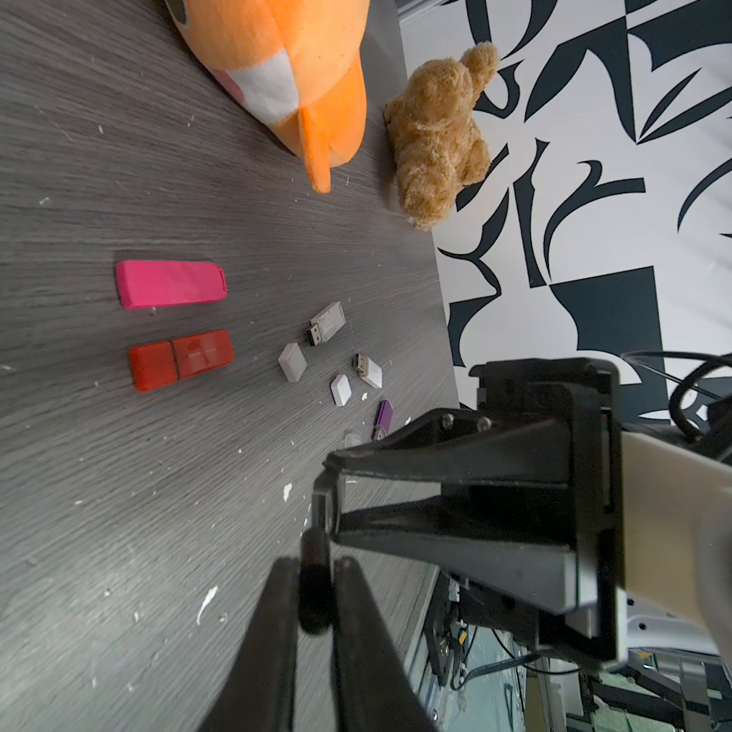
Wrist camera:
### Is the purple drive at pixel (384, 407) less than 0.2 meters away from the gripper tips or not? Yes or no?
no

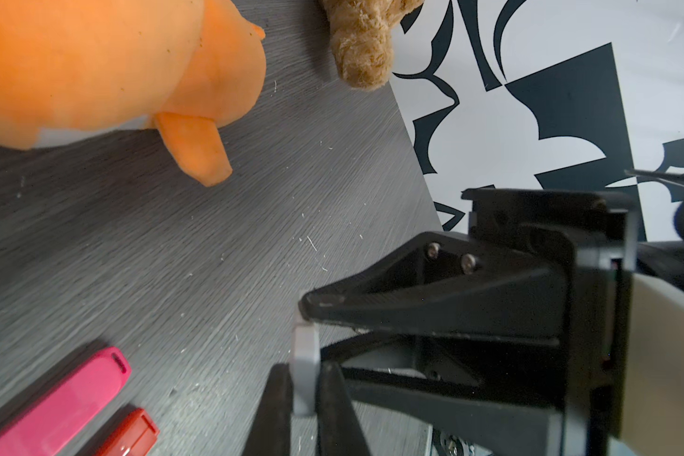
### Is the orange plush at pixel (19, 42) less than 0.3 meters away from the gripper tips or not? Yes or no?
yes

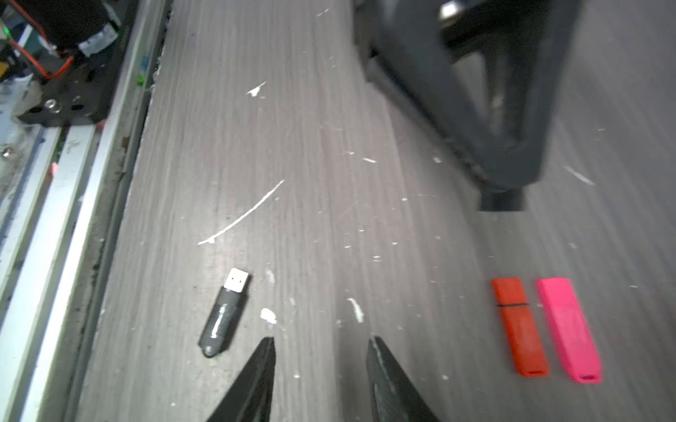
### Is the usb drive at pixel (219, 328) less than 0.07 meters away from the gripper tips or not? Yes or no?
no

